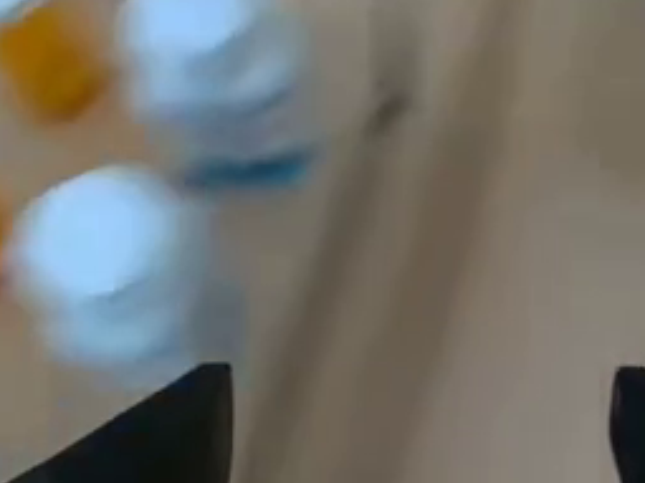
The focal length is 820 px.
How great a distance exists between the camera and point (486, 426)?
0.309m

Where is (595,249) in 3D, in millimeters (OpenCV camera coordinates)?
(114, 3, 336)

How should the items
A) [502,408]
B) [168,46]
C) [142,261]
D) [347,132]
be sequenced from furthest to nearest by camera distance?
[347,132], [502,408], [168,46], [142,261]

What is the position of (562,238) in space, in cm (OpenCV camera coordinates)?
(10.1, -0.1, 34.0)

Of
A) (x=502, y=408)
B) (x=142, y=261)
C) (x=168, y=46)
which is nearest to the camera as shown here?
(x=142, y=261)

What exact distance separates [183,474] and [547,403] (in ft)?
0.825

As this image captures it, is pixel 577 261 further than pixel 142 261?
Yes

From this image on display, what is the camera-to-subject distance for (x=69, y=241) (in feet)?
0.720

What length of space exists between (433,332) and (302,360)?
0.054 meters

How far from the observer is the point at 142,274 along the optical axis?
21.4 cm

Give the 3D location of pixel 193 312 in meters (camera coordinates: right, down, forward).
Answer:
(-0.038, 0.021, 0.246)

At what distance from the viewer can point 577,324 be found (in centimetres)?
32.2

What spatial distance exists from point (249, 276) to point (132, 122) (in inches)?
3.54

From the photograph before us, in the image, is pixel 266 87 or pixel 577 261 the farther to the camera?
pixel 577 261

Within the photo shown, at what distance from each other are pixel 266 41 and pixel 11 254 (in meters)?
0.135

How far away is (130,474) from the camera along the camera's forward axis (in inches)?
2.86

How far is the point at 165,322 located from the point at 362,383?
11.2 cm

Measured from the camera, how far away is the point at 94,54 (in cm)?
34.4

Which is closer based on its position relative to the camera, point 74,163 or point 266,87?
point 266,87

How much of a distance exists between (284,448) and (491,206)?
0.135 m

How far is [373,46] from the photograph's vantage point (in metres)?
0.401

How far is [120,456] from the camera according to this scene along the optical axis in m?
0.076

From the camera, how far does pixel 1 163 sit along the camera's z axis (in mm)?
341
